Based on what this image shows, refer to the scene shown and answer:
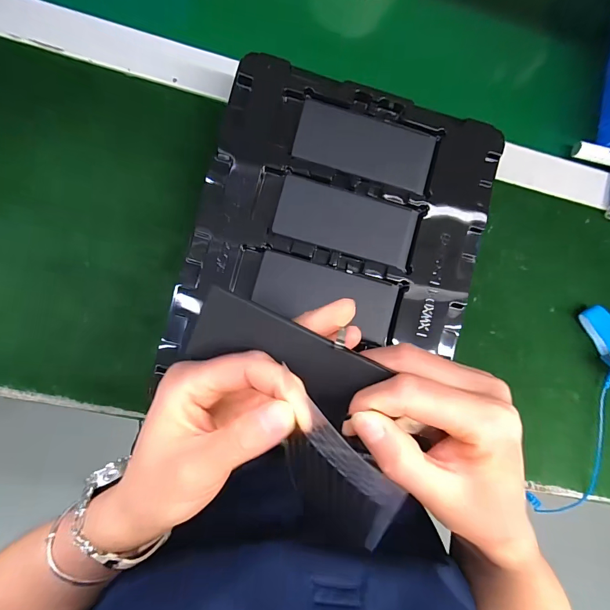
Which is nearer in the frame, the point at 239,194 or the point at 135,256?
the point at 239,194

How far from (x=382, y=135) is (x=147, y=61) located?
0.230 metres

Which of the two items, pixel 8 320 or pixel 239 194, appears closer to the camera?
pixel 239 194

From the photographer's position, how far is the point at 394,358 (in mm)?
188

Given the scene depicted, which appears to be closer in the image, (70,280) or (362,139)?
(362,139)

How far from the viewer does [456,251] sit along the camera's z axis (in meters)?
0.293

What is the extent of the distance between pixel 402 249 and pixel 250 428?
0.622ft

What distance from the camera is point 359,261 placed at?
0.293 m

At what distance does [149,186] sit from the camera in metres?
0.339

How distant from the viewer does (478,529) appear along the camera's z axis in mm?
183

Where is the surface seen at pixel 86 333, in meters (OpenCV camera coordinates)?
(-0.194, 0.025, 0.329)

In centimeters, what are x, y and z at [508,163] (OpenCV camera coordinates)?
(20.9, -14.5, 38.1)

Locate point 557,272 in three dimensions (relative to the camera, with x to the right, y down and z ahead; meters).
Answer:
(0.260, -0.033, 0.381)

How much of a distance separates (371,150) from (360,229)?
0.063 metres

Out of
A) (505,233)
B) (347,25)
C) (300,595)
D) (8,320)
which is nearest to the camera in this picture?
(300,595)

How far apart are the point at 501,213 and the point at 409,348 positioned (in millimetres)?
254

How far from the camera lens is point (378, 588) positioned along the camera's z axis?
20.0cm

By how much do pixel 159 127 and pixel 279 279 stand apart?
0.191m

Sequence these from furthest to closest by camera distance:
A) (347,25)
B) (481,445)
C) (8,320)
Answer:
(347,25) → (8,320) → (481,445)

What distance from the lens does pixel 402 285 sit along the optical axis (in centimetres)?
29.1

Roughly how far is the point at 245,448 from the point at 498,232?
32.7cm

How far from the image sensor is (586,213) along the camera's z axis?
1.266 feet

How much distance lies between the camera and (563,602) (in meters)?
0.296
